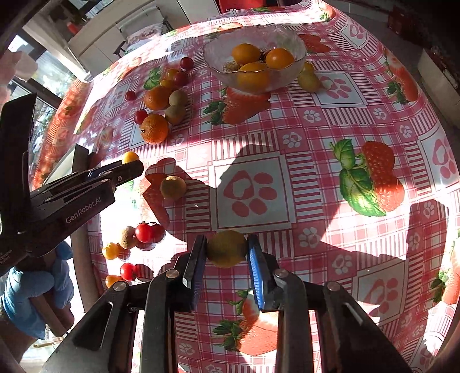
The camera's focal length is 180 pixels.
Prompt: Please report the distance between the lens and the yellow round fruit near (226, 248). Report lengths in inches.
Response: 4.3 in.

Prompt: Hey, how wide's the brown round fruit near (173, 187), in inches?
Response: 1.0 in.

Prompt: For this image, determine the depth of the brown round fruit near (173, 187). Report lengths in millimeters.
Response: 161 mm.

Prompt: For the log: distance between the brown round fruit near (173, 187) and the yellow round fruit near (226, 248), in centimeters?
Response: 8.3 cm.

